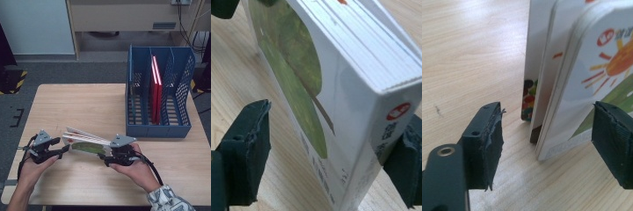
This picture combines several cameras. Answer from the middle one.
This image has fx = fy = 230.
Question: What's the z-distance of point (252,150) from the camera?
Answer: about 0.074 m

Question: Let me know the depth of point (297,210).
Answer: about 0.153 m

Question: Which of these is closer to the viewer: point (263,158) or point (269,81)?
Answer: point (263,158)

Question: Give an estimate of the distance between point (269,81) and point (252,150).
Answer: about 0.155 m

